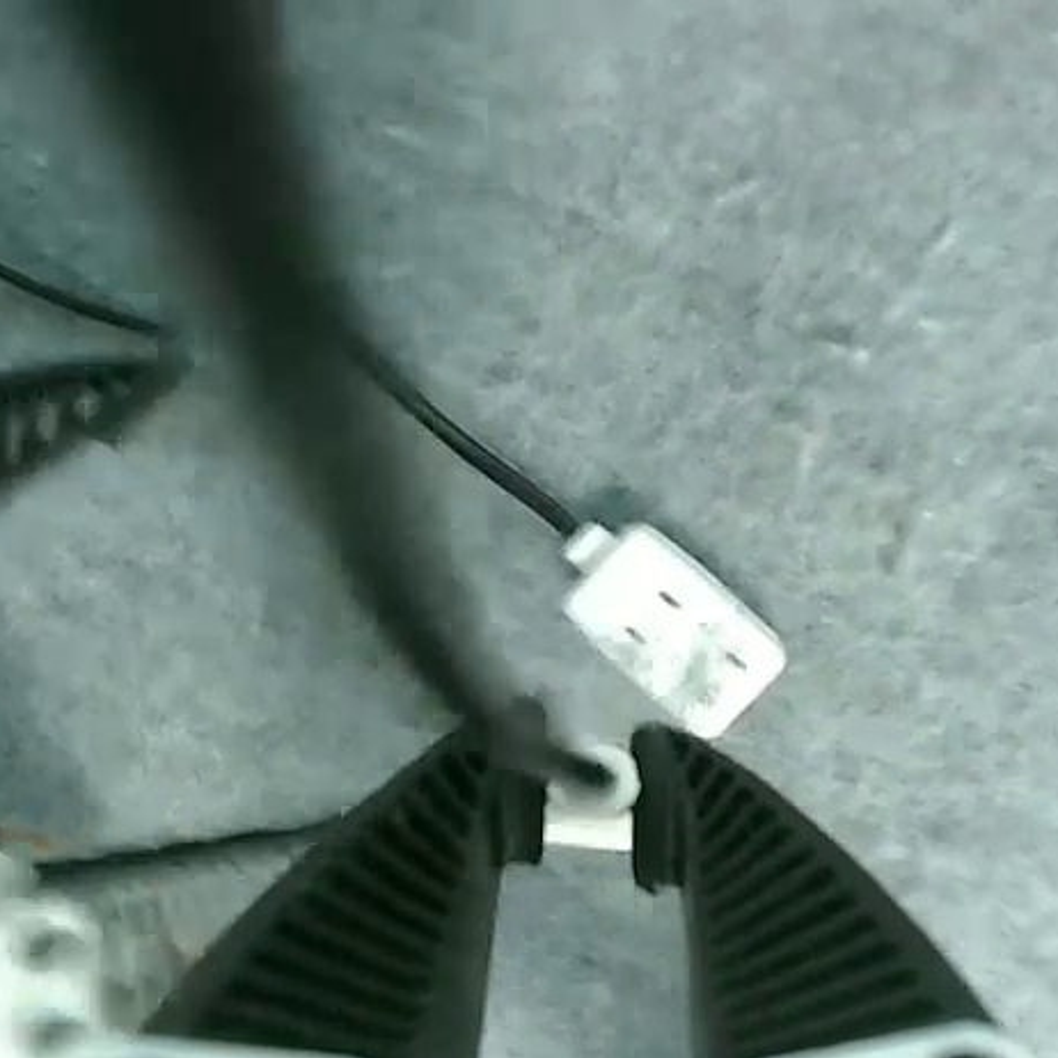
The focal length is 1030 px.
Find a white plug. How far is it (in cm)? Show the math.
Pixel: (646, 605)
Endpoints: (575, 534), (750, 702)
Size in the image = sqrt((750 - 575)^2 + (702 - 534)^2) = 243 px
Physical size ≈ 6.1 cm
Distance from the camera = focal length * physical size / size in the image = 1030 * 6.1 / 243 = 25.9 cm
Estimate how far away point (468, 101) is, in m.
0.25
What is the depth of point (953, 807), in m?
0.27
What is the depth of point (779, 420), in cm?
25.6
